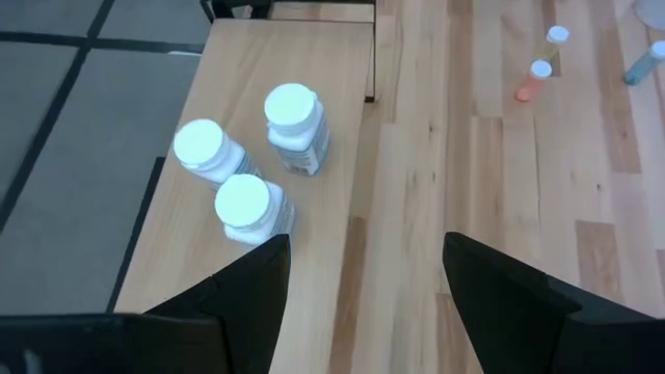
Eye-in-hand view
[INFO] Euclidean distance to the small white bottle at (255, 209) from fingertips (cm): 13.8
